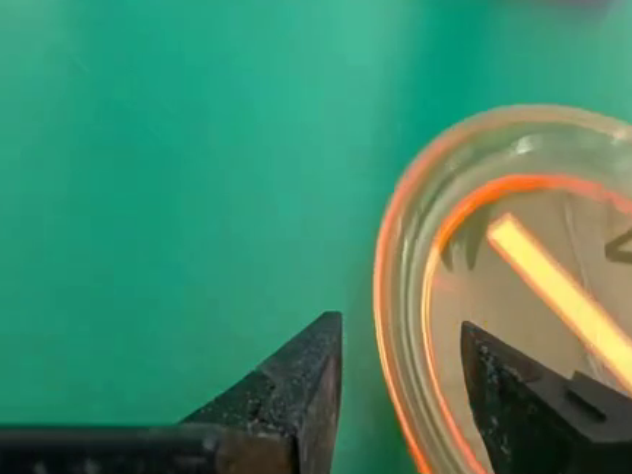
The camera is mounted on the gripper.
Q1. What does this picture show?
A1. Two dark gripper fingers are near a round, see-through dish with an orange-tinted rim and a yellow-orange strip, on a green surface.

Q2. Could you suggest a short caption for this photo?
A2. Gripper reaching over a round dish

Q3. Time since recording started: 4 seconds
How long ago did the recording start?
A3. The recording started 4 seconds ago.

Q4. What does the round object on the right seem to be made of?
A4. It seems to be made of clear glass or plastic.

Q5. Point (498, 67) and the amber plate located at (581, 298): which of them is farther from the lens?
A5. point (498, 67)

